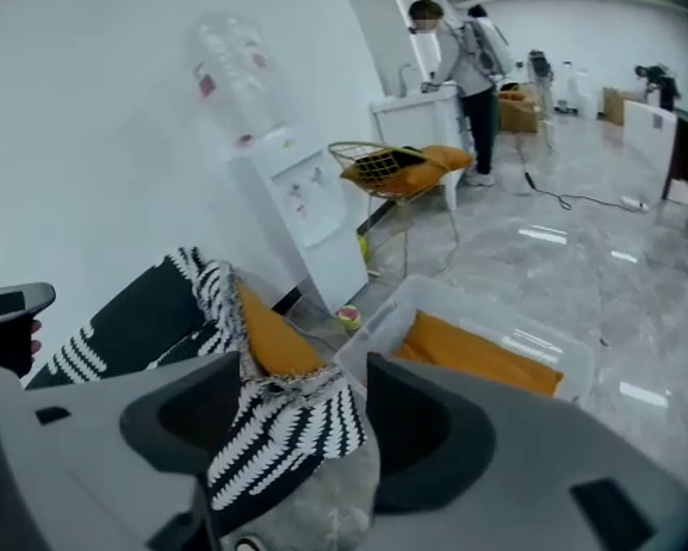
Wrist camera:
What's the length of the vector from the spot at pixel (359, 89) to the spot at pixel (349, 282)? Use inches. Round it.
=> I'd say 47 in.
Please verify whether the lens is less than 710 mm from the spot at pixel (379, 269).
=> Nope
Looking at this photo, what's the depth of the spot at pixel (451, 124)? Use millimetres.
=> Its depth is about 1128 mm.
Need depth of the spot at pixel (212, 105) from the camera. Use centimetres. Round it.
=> 48 cm, roughly.
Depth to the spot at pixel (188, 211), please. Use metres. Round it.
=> 0.63 m, roughly.
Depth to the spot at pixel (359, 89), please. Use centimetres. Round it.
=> Maybe 106 cm.
